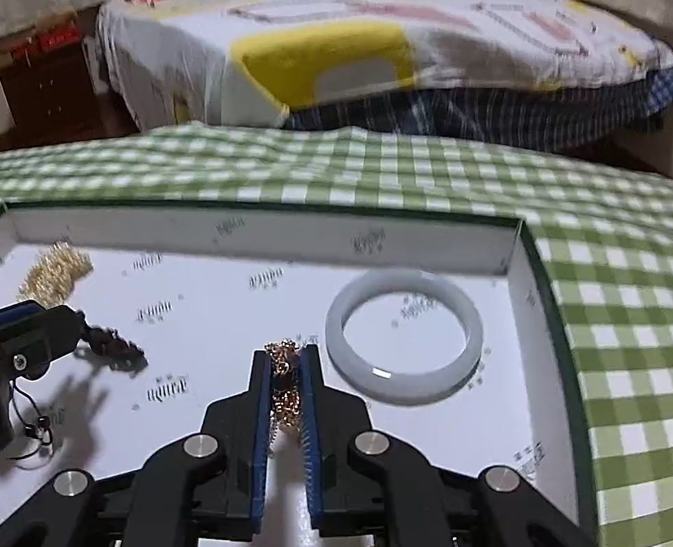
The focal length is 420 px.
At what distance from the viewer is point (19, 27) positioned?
1.44m

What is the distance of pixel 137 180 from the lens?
28.9cm

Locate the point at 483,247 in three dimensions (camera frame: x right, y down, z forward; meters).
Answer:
(0.074, -0.012, 0.203)

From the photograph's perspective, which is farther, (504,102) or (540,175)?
(504,102)

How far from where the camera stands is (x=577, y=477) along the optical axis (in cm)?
10.5

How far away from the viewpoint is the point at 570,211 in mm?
259

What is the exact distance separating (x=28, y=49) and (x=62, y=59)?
0.664 ft

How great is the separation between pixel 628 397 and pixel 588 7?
1.51 m

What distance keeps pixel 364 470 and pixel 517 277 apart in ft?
0.49

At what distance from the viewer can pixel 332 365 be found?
17.5cm

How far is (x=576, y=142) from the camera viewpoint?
2.598 ft

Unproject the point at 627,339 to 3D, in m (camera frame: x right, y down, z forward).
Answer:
(0.153, 0.035, 0.178)

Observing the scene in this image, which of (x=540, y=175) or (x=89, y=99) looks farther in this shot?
(x=89, y=99)

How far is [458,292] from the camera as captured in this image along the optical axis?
0.19 m

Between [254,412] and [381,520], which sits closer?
[381,520]

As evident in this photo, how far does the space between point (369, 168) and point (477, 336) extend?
0.20 m

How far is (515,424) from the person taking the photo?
150 mm

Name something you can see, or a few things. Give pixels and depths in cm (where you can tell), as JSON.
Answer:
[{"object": "jade bangle", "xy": [402, 343]}, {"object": "gold chain", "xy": [285, 398]}, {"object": "bed", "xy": [365, 30], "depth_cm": 42.7}]
